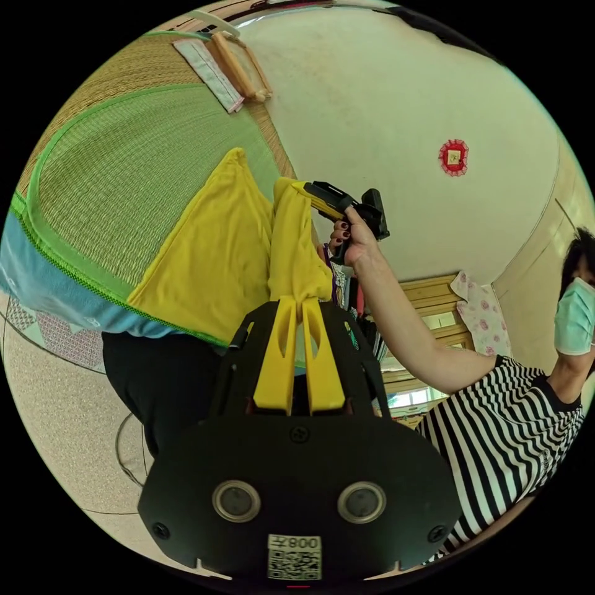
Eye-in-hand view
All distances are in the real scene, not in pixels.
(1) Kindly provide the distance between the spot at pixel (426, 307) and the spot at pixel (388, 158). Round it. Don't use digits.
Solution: two hundred forty-four centimetres
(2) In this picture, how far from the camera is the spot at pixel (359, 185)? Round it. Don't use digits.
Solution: one hundred fifty-five centimetres
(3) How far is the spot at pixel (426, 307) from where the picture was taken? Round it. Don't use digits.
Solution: two hundred sixty centimetres
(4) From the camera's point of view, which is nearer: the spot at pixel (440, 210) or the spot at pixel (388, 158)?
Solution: the spot at pixel (388, 158)
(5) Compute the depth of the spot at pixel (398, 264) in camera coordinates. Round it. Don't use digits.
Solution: two hundred sixty-three centimetres
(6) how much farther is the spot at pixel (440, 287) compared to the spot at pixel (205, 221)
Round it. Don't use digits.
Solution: two hundred twenty-five centimetres
